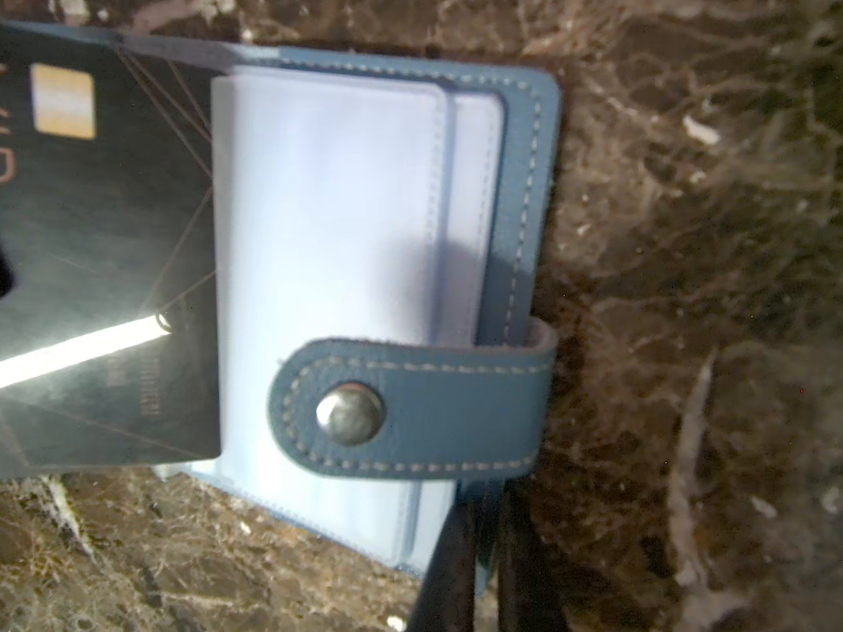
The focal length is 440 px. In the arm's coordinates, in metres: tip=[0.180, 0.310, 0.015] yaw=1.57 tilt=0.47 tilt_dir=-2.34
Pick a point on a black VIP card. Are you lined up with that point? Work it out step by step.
Black VIP card: at (60, 270)
Where the gripper would land: (485, 511)
Error right in the image ≈ -0.080 m
Error up in the image ≈ 0.052 m
Image right, in the arm's axes = (cos(yaw), sin(yaw)) = (cos(1.57), sin(1.57)) = (0.001, 1.000)
Image up, in the arm's axes = (-sin(yaw), cos(yaw)) = (-1.000, 0.001)
Move = error right × image right + error up × image up = -0.080 × (0.001, 1.000) + 0.052 × (-1.000, 0.001) = (-0.052, -0.080) m
Goal = tip + move = (0.180, 0.310) + (-0.052, -0.080) = (0.128, 0.230) m
Distance to move = √((-0.052)² + (-0.080)²) = 0.095 m
Lined up (within 0.02 m)? 0.095 ≥ 0.02, so no
